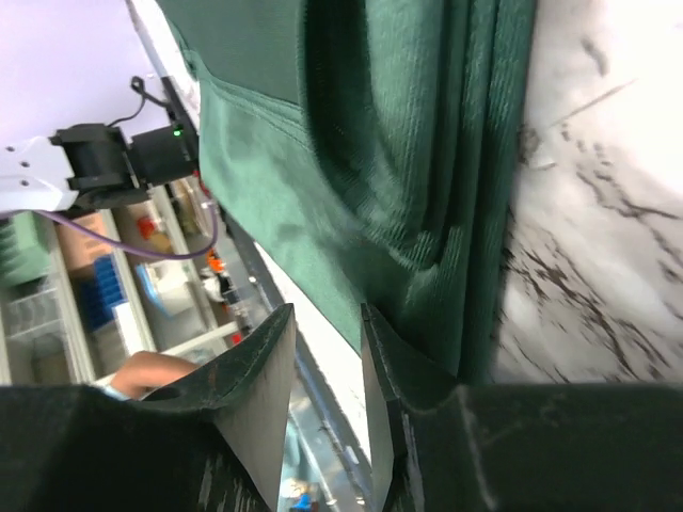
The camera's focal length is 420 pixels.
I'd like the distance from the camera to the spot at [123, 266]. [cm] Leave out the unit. 227.2
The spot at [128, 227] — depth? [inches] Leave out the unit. 97.1
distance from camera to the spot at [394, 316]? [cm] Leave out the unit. 12.2
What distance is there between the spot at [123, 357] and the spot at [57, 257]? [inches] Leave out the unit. 26.8
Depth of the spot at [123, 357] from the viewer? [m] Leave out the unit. 2.143
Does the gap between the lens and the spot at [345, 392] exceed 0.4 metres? No.
